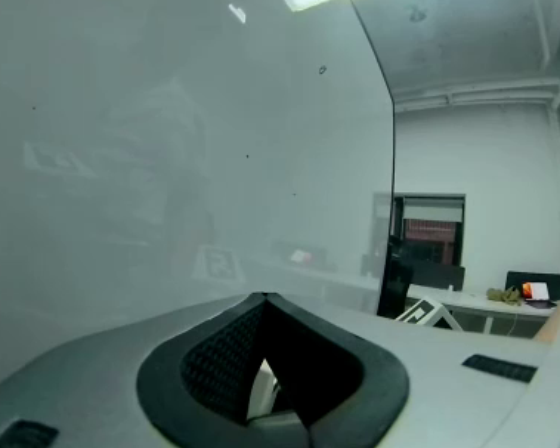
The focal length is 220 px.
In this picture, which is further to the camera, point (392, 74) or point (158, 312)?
point (392, 74)

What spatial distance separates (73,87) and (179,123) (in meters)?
0.07

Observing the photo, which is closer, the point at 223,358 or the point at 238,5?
the point at 223,358

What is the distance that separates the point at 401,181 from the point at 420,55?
1392 mm

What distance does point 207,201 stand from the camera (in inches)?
5.96

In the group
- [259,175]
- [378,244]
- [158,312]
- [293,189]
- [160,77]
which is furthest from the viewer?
[378,244]

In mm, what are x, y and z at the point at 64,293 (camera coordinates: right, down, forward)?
(-108, 41, 86)

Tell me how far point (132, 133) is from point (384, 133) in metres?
0.70

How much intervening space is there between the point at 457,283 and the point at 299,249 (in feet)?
8.10

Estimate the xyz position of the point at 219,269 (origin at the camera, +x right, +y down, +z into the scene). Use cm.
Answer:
(-4.6, 3.6, 17.0)

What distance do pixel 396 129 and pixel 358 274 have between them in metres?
2.65

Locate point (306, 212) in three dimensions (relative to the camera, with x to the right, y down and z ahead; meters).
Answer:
(0.032, -0.014, 0.267)

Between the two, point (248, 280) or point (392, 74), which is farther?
point (392, 74)

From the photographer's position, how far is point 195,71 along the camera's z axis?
12.3 cm

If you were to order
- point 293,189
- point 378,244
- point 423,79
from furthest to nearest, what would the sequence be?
point 423,79
point 378,244
point 293,189

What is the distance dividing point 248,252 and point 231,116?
115mm

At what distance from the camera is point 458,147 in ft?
6.68

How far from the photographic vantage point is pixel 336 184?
0.33m

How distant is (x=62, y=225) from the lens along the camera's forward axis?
82 mm

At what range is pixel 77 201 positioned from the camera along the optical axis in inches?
3.38

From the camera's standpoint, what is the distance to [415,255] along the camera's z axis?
2.51 m

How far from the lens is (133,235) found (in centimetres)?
11.3

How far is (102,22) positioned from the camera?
0.223 ft
